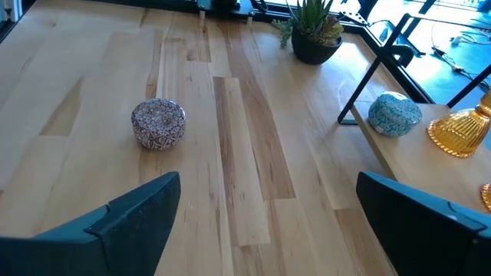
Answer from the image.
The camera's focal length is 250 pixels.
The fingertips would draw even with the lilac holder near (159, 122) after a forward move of 184 mm.
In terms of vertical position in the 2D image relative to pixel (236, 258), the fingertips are further up.
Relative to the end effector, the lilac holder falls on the left.
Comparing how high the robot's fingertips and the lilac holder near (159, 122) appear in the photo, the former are lower.
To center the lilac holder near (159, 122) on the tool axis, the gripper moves 118 mm to the left and 29 mm down.
